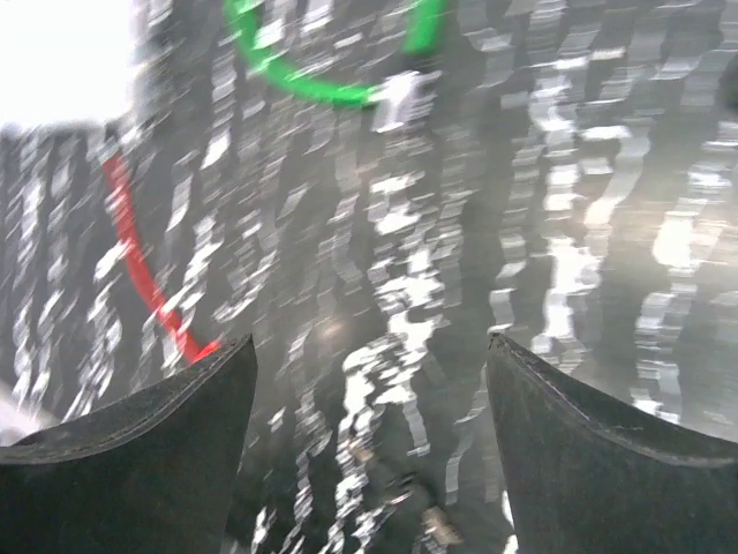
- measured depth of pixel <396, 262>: 372 mm.
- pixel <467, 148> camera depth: 344 mm.
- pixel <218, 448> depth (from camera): 115 mm.
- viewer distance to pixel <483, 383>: 341 mm.
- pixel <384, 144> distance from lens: 374 mm.
